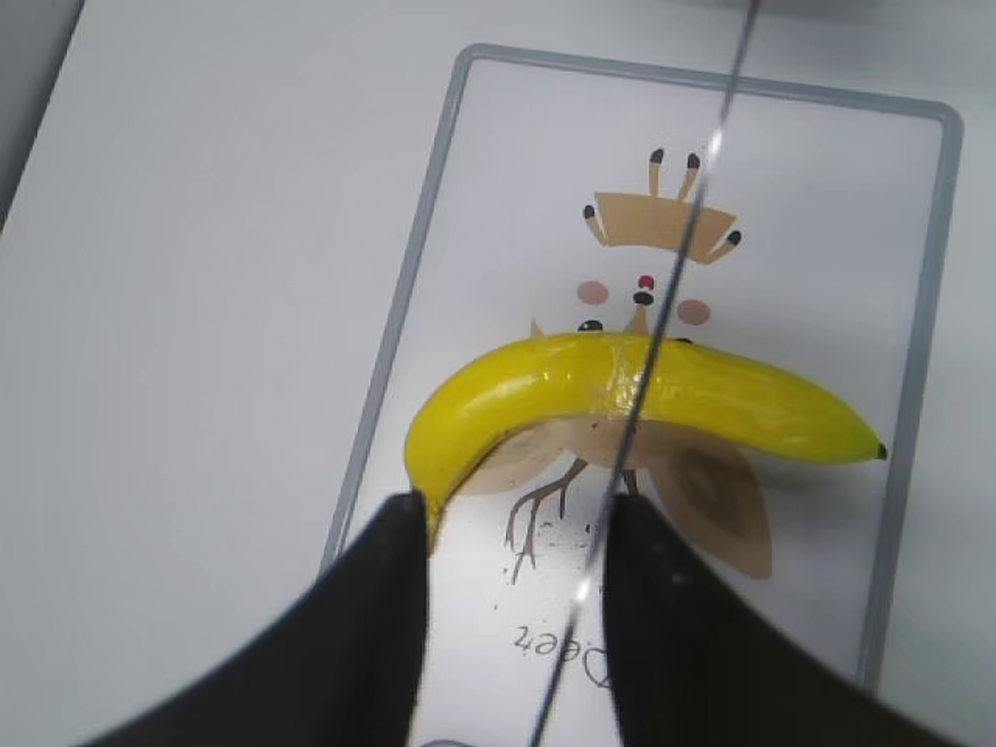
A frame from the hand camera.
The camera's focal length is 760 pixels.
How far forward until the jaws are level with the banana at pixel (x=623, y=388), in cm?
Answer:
16.8 cm along the approach axis.
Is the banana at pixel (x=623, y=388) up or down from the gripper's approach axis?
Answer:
It's down in the gripper's frame.
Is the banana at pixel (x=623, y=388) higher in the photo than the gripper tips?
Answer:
Yes.
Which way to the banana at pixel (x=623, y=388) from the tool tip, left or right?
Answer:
Right, no doubt.
